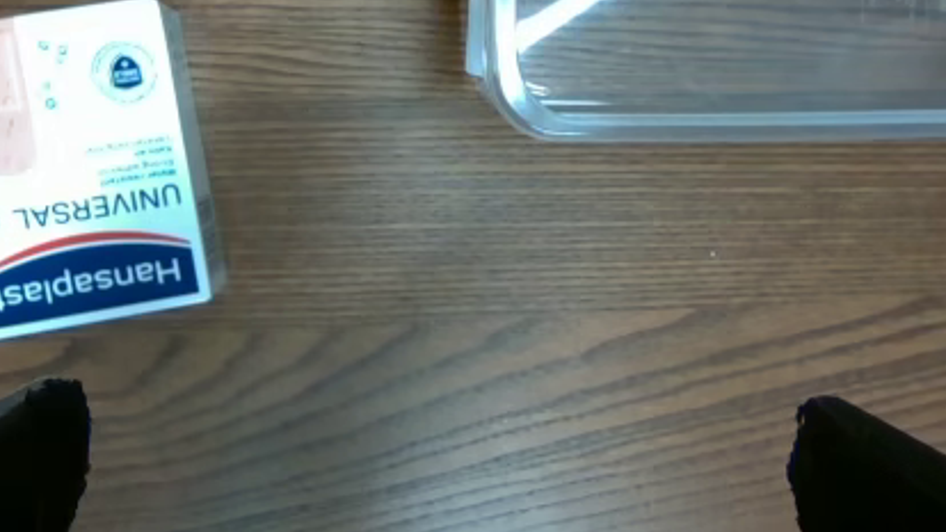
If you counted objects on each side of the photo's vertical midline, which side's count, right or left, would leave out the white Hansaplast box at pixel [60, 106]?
right
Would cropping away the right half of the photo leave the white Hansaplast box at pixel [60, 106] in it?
yes
